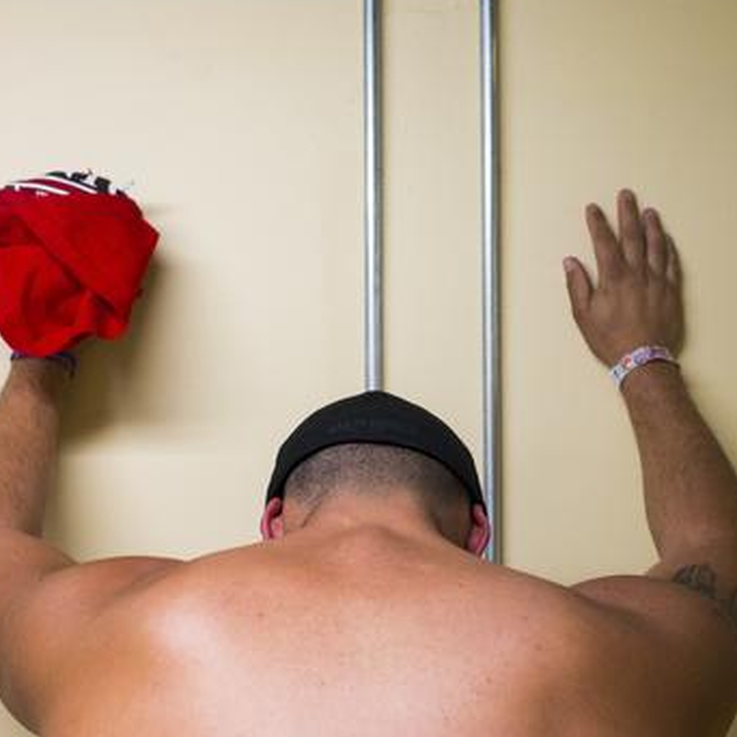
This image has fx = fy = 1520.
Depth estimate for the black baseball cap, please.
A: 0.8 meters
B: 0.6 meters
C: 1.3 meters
C
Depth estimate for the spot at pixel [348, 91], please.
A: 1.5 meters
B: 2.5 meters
A
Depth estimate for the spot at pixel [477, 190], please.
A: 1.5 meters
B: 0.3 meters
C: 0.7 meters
A
